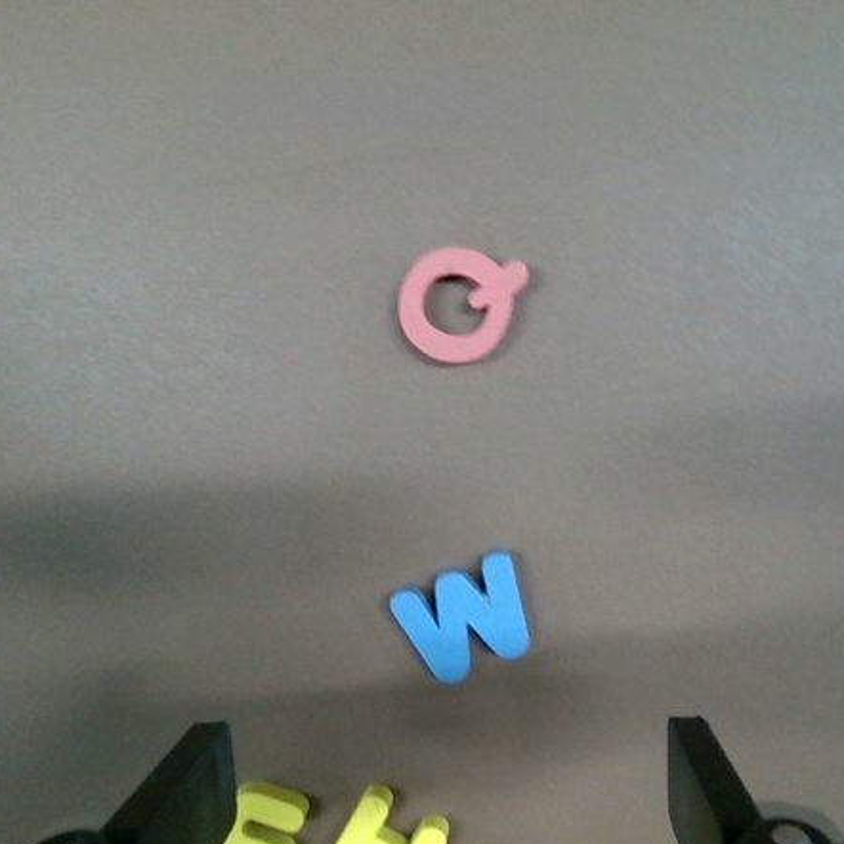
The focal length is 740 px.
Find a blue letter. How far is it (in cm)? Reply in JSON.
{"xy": [493, 615], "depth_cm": 21.9}
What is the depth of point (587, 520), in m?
0.225
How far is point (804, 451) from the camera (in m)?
0.223
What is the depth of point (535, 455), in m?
0.223
